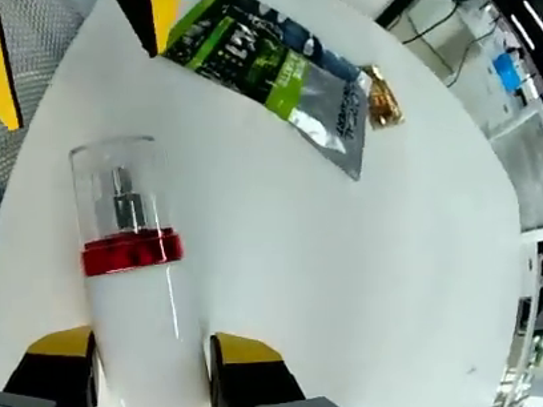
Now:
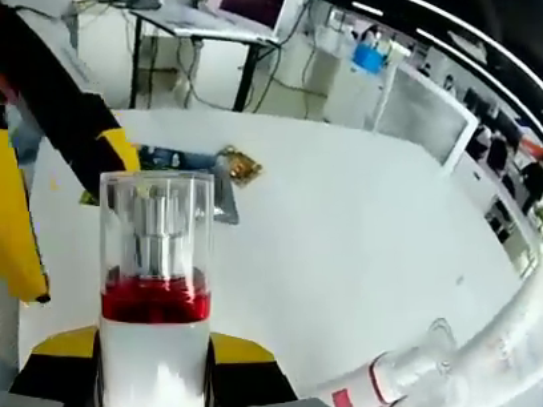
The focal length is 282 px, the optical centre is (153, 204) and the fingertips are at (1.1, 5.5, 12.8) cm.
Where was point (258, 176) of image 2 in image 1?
[395, 125]
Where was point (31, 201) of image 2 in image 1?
[85, 27]
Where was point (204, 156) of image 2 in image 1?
[343, 62]
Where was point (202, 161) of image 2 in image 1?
[340, 68]
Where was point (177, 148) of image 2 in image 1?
[316, 34]
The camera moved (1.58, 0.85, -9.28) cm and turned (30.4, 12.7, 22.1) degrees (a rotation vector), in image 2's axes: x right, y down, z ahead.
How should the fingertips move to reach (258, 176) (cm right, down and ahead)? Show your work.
Same point in image 1: (395, 125)
Lens distortion: too large to triangulate
Estimated depth ≈ 33.9 cm
Right of the camera ≈ 13.3 cm
Down from the camera ≈ -3.6 cm
From the fingertips = (right, down, depth) - fingertips = (13.3, -3.6, 33.9) - (1.1, 5.5, 12.8) = (12.2, -9.1, 21.1) cm
Between the fingers? no
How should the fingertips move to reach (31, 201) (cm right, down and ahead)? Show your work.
Same point in image 1: (85, 27)
Lens distortion: too large to triangulate
Estimated depth ≈ 26.5 cm
Right of the camera ≈ -12.3 cm
Down from the camera ≈ -0.3 cm
From the fingertips = (right, down, depth) - fingertips = (-12.3, -0.3, 26.5) - (1.1, 5.5, 12.8) = (-13.4, -5.8, 13.7) cm
Between the fingers? no
